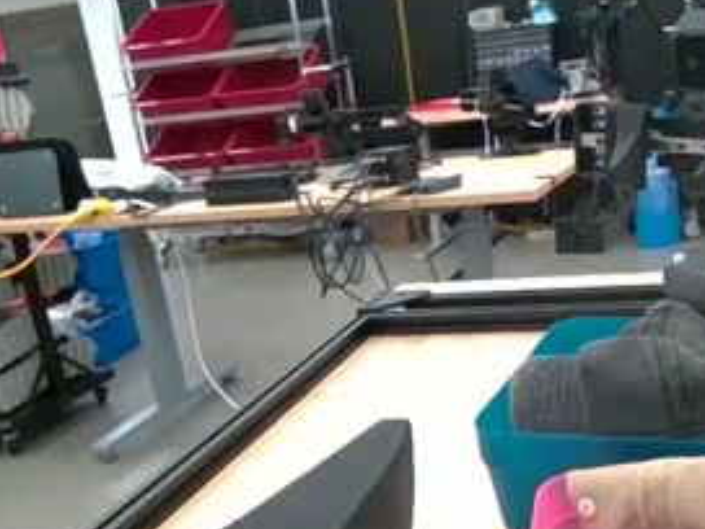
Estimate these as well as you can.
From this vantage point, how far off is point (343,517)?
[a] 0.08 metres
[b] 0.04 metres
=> a
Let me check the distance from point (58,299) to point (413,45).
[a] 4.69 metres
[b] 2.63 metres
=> b
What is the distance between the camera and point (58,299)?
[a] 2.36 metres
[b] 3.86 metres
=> b
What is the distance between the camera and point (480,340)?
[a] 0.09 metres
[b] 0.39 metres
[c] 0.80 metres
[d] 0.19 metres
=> c
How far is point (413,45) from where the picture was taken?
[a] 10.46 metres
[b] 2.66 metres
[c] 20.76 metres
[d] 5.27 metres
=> d
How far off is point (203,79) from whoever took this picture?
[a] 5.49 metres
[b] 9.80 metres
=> a
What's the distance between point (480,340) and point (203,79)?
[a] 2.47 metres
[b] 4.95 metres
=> b
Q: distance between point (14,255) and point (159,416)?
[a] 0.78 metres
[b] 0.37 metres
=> a
